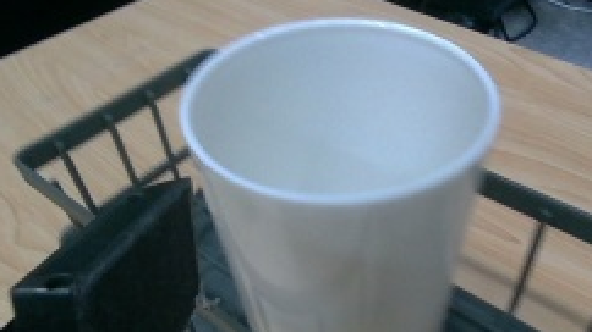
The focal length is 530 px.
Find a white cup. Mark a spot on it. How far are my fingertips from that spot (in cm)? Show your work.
Where the fingertips would meet: pixel (398, 216), depth ≈ 11.2 cm
White cup: pixel (341, 108), depth ≈ 16.3 cm
Forward = object depth − fingertip depth = 16.3 − 11.2 = 5.1 cm
Right of the fingertips ≈ -1.3 cm
Down from the fingertips ≈ -3.0 cm
Total distance = √(forward² + right² + down²) = √(5.1² + (-1.3)² + (-3.0)²) = 6.1 cm
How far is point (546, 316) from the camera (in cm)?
25.0
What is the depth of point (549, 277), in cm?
26.6
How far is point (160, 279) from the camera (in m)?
0.079
